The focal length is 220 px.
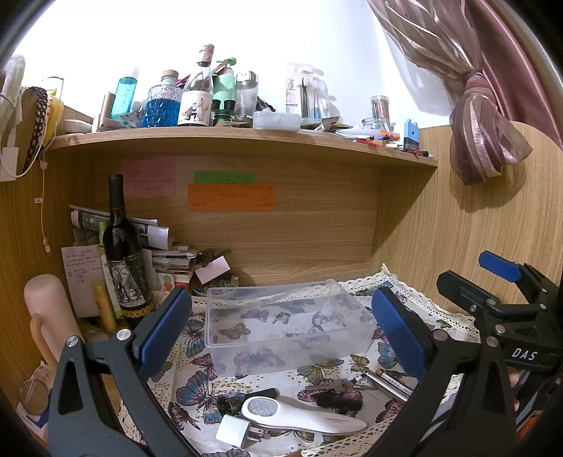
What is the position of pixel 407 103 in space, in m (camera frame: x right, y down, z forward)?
(0.371, -0.366, 0.484)

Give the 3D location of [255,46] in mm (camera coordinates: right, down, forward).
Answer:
(-71, -490, 431)

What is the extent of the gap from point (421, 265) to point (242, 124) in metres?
0.49

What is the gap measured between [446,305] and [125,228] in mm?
647

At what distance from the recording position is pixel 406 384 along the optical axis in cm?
22.3

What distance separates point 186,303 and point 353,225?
571mm

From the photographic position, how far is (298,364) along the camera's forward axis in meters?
0.28

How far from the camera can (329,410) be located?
203mm

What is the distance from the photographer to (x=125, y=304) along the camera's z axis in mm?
282

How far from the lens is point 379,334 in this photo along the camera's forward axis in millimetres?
358

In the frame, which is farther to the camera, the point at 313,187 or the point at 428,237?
the point at 313,187

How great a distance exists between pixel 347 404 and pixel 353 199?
50.6 cm

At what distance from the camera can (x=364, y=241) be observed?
2.055 feet

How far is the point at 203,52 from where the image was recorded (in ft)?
0.84

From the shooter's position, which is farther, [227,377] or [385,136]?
[385,136]

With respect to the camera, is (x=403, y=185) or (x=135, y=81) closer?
(x=135, y=81)

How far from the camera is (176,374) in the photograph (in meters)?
0.24

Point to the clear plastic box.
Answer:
(287, 325)
